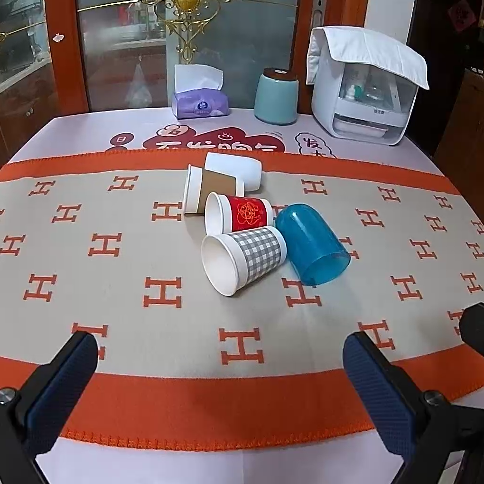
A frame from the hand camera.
A curtain drawn across the picture starting from the right side would cover which first, the teal canister or the tissue pack?
(A) the tissue pack (B) the teal canister
B
If a background remover erased everything farther away than the nearer of the tissue pack and the brown-sleeved cup near <210, 187>, would the tissue pack be erased?
(A) yes (B) no
A
Under the rule 'ignore the grey checked paper cup near <247, 257> unless it is the nearer of it and the teal canister to the lens', is the grey checked paper cup near <247, 257> ignored?
(A) yes (B) no
B
From the camera's view, which side of the teal canister faces away from the tissue pack, left or right, so a sideways reach there won't hit the tissue pack?
(A) right (B) left
A
Suppose someone mistakenly exchanged the positions of the white cup near <235, 170> and the blue translucent plastic cup near <310, 245>. Would the blue translucent plastic cup near <310, 245> end up on the left or right of the white cup near <235, 170> from this camera's view?
(A) left (B) right
A
